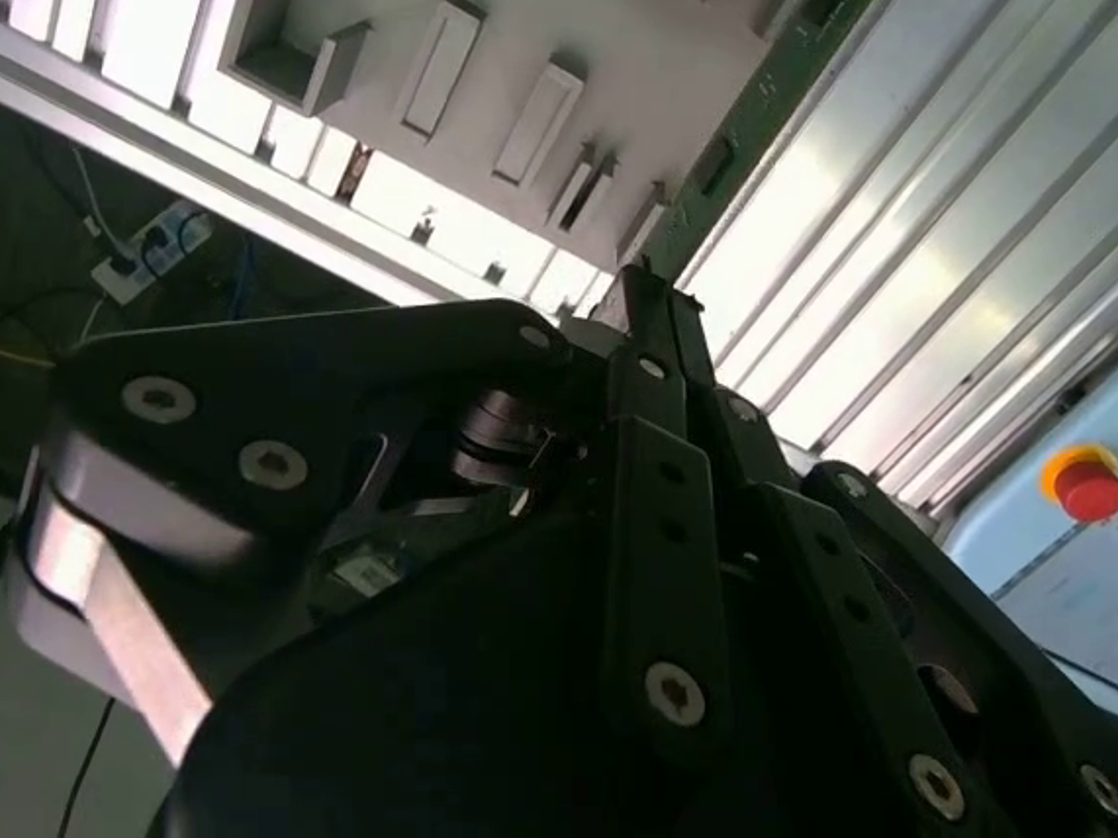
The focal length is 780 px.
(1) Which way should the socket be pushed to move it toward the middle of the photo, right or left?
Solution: right
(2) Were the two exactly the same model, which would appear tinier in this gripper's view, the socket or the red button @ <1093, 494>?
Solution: the socket
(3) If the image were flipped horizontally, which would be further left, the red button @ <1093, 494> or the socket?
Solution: the red button
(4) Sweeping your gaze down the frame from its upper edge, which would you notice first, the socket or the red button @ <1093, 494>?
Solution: the socket
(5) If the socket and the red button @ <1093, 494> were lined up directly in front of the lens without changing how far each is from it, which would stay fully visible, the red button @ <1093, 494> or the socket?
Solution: the red button
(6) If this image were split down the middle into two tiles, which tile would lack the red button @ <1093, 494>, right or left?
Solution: left
